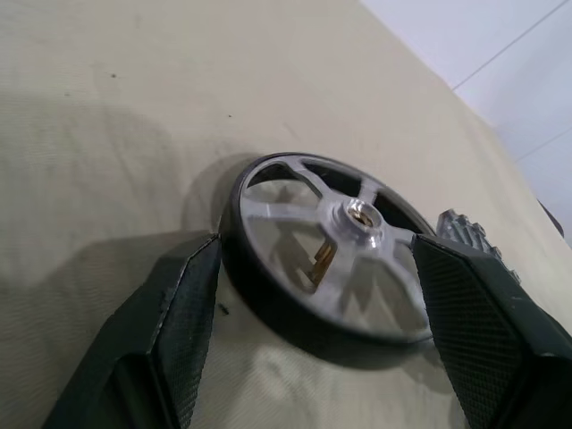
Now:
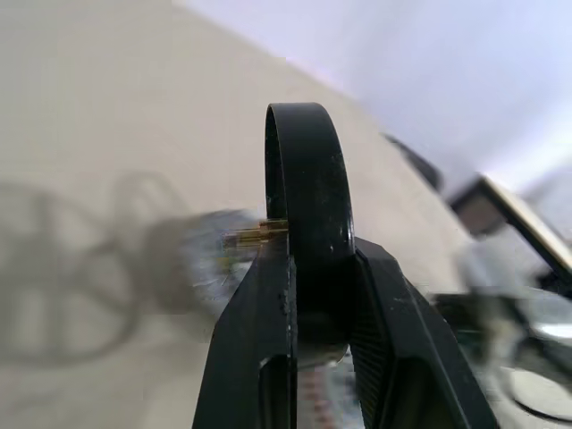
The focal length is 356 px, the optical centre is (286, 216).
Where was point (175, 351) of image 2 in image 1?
hidden
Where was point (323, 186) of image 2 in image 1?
moved
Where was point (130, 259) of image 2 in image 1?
hidden
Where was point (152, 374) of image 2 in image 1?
hidden
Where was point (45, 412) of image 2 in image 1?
[267, 373]
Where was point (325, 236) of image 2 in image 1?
moved
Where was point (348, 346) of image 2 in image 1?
on the gripper
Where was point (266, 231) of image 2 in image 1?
on the gripper
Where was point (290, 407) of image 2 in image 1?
on the gripper
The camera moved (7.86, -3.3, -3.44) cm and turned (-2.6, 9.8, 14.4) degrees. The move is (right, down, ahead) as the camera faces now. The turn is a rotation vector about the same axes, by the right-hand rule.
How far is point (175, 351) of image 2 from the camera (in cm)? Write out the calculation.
Same point in image 1: hidden, so can't triangulate
Depth by eye ≈ 17.5 cm
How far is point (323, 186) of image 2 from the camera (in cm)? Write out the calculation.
Same point in image 1: it moved, so can't triangulate
Depth by eye ≈ 8.7 cm
